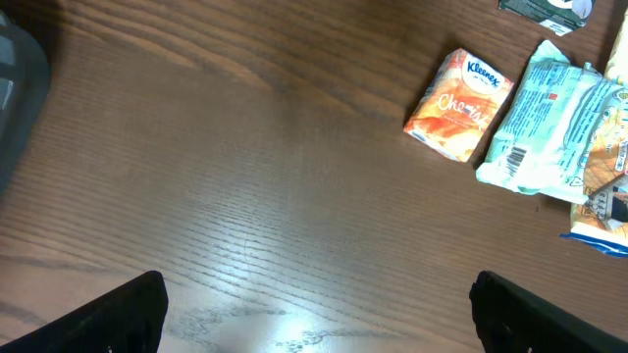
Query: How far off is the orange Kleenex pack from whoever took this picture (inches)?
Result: Looks like 9.4 inches.
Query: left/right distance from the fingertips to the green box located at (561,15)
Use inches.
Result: 7.7 inches right, roughly.
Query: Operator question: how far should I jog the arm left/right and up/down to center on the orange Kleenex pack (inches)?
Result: 4.6 inches right and 1.1 inches up to line up with the orange Kleenex pack.
